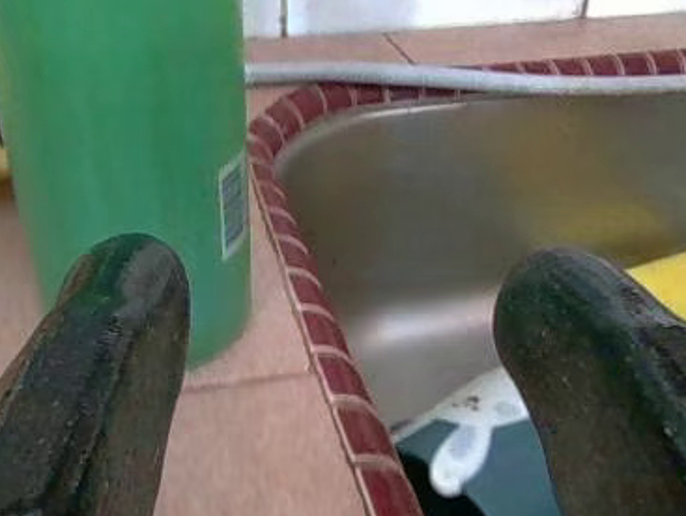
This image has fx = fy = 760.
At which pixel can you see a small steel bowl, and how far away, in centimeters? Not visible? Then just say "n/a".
n/a

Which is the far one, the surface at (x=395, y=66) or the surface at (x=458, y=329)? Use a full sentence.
Of the surface at (x=395, y=66) and the surface at (x=458, y=329), the one farther from the camera is the surface at (x=458, y=329).

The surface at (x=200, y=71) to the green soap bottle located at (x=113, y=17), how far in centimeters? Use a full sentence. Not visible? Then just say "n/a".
The direct distance between the surface at (x=200, y=71) and the green soap bottle located at (x=113, y=17) works out to 2.4 centimeters.

